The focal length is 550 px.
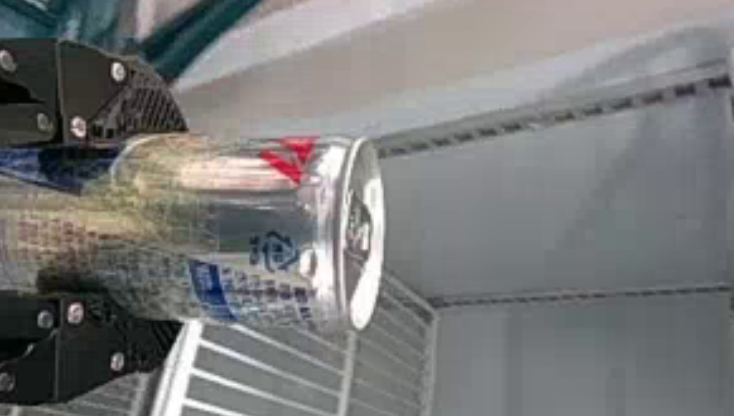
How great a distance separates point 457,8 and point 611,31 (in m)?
0.069

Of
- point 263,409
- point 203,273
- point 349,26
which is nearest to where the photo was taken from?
point 203,273

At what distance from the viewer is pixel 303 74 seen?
29.6 cm

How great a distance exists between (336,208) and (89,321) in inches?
2.74

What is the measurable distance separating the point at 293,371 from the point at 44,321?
59.8 centimetres

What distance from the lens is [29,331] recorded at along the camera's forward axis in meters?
0.120

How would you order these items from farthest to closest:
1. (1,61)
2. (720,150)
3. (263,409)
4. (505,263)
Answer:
(263,409), (505,263), (720,150), (1,61)

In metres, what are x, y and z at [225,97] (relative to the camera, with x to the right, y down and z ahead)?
(-0.083, -0.065, 0.321)

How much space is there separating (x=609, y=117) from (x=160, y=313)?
0.246 metres

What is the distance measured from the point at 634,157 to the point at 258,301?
0.266m

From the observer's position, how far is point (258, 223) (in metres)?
0.134

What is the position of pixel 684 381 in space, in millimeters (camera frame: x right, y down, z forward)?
(279, 153, 479)

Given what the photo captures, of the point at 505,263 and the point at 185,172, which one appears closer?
the point at 185,172

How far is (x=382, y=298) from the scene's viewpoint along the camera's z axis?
1.805 feet

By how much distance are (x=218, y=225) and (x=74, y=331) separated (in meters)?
0.043

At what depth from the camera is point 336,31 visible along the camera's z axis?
0.277m

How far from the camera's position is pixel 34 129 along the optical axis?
0.123 meters

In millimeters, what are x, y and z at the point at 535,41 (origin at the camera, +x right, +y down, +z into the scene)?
(78, -77, 256)

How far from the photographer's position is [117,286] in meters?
0.146

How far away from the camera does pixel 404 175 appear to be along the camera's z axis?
0.368 meters

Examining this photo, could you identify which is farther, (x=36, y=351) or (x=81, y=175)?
(x=81, y=175)

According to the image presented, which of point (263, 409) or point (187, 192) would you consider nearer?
point (187, 192)

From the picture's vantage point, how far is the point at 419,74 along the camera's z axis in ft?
0.934
